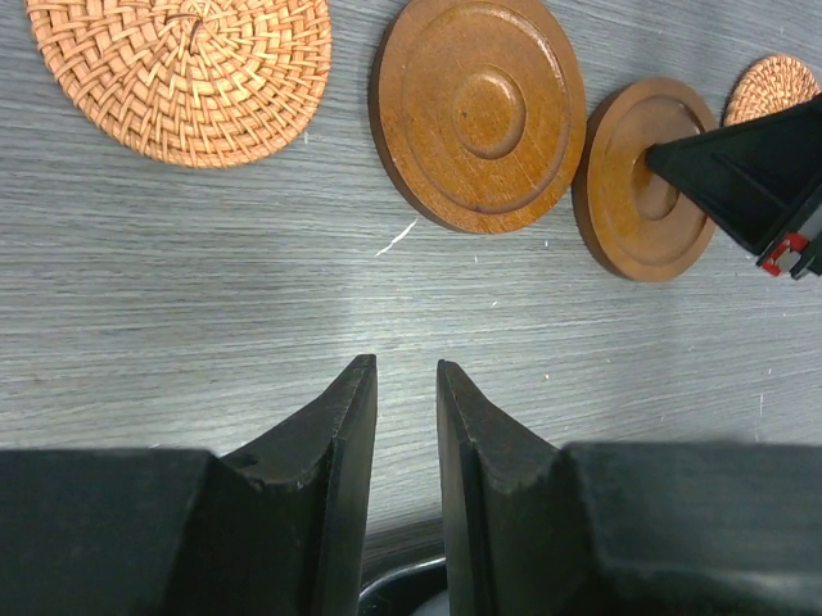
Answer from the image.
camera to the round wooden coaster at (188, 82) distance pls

The estimated depth of the round wooden coaster at (188, 82) from the camera is 172 millimeters.

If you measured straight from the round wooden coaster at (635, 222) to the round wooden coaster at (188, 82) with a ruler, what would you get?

The 3D distance between the round wooden coaster at (635, 222) and the round wooden coaster at (188, 82) comes to 222 millimeters.

